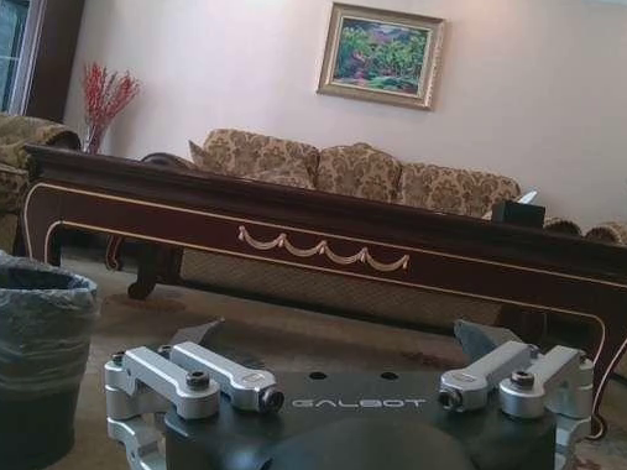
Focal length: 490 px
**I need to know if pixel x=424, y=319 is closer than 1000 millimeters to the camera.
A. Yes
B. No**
B

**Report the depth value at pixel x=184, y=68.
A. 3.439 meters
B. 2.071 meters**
A

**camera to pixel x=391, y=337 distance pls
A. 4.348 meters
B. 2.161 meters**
B

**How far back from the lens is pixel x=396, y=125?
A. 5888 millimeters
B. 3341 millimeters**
B

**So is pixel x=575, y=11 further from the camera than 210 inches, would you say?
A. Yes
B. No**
B

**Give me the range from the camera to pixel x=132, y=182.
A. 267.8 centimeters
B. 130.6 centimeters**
B

